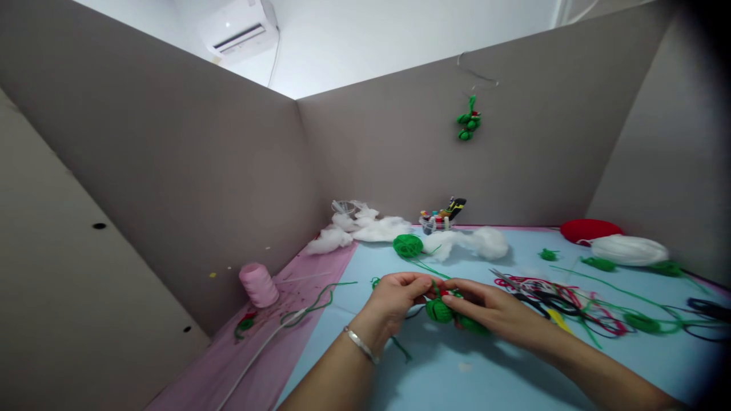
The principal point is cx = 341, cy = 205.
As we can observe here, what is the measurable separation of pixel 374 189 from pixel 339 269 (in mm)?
369

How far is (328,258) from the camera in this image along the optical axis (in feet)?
1.643

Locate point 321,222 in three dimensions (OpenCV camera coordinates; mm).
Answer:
(-77, 83, 675)

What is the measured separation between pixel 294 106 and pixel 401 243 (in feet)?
2.116

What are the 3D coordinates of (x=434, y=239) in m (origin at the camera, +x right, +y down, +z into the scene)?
(0.230, 0.113, 0.446)

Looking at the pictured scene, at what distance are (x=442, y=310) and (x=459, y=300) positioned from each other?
29mm

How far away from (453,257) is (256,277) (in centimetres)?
44.6

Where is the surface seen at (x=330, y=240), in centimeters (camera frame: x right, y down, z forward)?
(-3.3, 13.3, 51.3)

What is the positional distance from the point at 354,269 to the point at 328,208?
0.310 meters

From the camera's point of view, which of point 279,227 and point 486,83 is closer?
point 486,83

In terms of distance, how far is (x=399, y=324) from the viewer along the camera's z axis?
0.226 m

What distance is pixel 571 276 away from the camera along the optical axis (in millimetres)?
349

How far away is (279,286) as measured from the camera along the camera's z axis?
412 millimetres

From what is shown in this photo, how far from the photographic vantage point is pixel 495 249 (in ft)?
1.287

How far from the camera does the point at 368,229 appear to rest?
0.583m

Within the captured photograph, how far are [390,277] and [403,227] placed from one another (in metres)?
0.342

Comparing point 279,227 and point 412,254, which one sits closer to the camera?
point 412,254

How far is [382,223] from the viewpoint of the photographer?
23.06 inches

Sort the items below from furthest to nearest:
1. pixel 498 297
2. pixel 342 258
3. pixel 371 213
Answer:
pixel 371 213
pixel 342 258
pixel 498 297

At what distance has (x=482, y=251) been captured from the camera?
0.407m

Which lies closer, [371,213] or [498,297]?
[498,297]

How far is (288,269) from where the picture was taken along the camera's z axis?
471mm

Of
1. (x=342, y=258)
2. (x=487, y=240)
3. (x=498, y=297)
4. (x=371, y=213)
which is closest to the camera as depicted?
(x=498, y=297)
